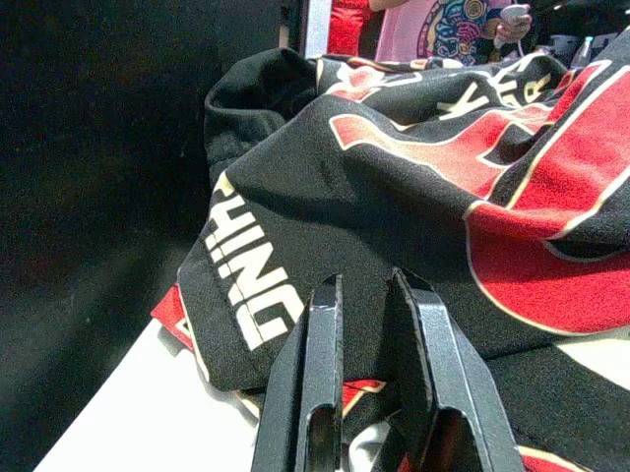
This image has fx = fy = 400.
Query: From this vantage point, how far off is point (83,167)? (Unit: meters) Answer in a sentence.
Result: Seen from the camera, point (83,167) lies at a depth of 0.131m.
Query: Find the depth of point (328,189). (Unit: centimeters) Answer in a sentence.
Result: In this image, the depth of point (328,189) is roughly 13.2cm.
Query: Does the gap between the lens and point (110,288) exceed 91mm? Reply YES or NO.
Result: YES
